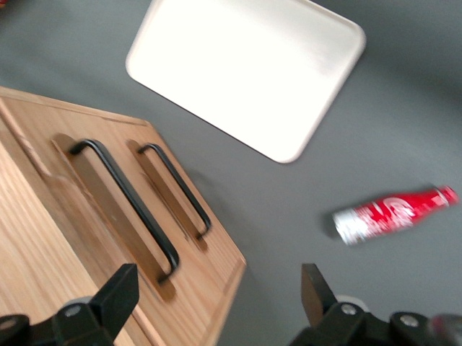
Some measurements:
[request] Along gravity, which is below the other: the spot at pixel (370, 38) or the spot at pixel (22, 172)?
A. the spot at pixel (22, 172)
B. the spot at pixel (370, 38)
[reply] B
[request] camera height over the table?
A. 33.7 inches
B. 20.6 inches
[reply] B
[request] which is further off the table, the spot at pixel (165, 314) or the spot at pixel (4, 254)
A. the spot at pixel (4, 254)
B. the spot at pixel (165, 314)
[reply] A
